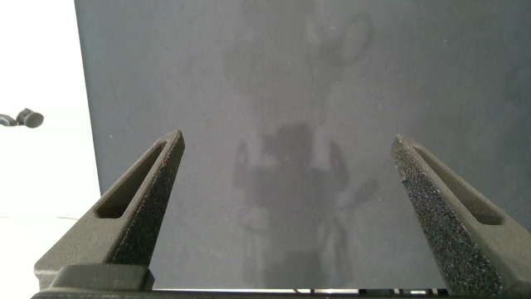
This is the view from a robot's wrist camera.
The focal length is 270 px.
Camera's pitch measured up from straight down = 8 degrees
